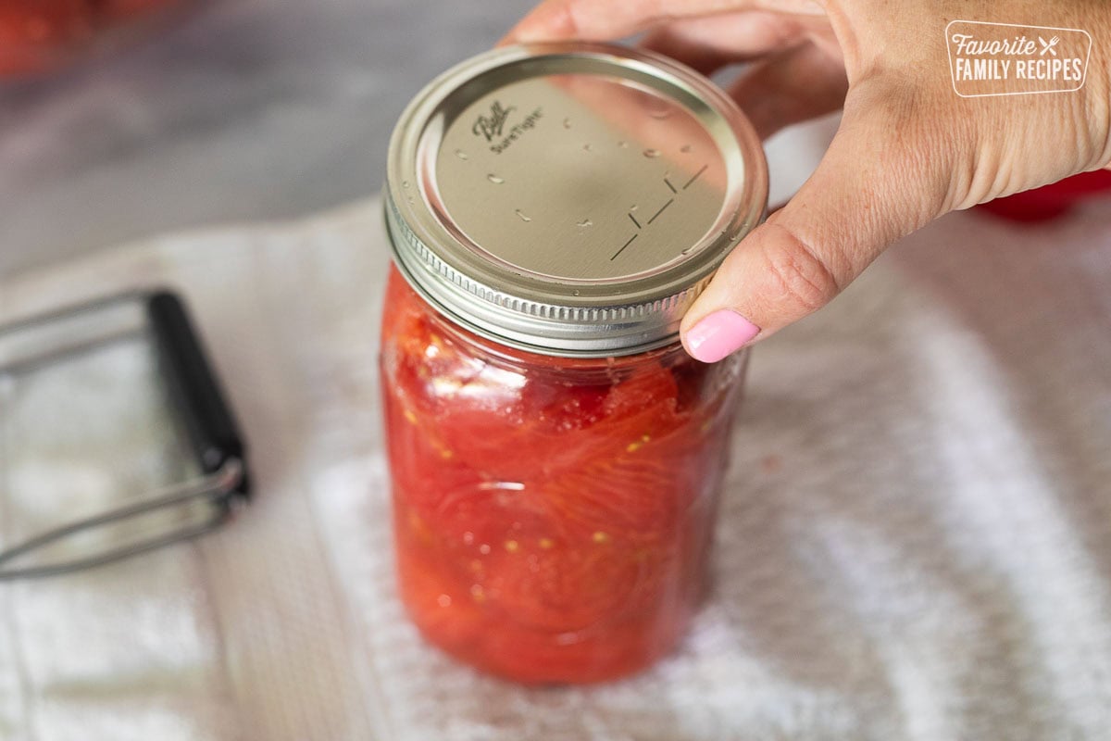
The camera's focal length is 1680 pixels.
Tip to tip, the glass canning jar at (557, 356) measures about 160mm.
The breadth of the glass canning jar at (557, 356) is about 91mm.
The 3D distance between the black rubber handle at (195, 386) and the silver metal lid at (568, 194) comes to 172mm.
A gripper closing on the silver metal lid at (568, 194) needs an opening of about 93mm.
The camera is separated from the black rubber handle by 528mm.
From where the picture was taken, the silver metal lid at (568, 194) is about 411mm away.
